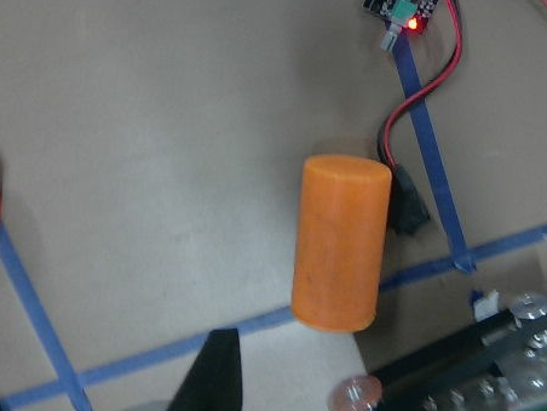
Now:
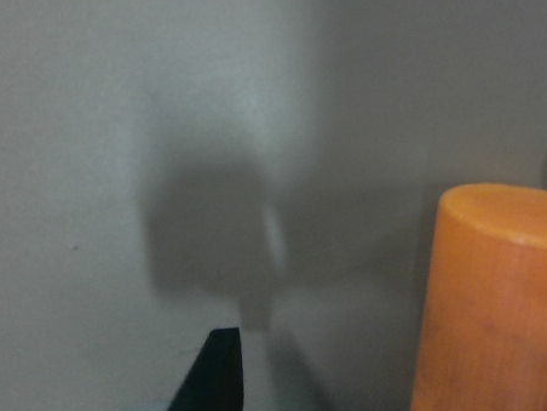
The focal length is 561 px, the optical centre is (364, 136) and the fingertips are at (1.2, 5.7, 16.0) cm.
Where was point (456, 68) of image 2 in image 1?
[316, 88]
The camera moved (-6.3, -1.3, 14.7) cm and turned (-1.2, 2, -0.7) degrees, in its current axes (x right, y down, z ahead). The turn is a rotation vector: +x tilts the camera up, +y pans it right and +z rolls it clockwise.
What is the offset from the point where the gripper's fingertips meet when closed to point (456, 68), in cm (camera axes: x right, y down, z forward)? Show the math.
Match in image 1: (316, 88)
Lens distortion: small
Corrected for the turn = (316, 88) rotated by (1.2, -2, 0.7) degrees = (297, 75)
Disparity in x = 297 - 456 = -159 px
Pixels from centre = 297 - 364 = -67 px
Depth = (focal length × move right - pixels from centre × move ahead) / disparity = (561 × (-6.3) - (-67) × 14.7) / (-159) = (-3534.3 - (-984.9)) / (-159) = -2549.4 / (-159) = 16.0 cm
Right of the camera = (x - centre x) × depth / focal length = (456 - 364) × 16.0 / 561 = 2.6 cm
Down from the camera = (y - centre y) × depth / focal length = (68 - 136) × 16.0 / 561 = -1.9 cm
Offset = (right, down, depth) - fingertips = (2.6, -1.9, 16.0) - (1.2, 5.7, 16.0) = (1.4, -7.6, 0.0) cm
Is that point where the fingertips would close? no
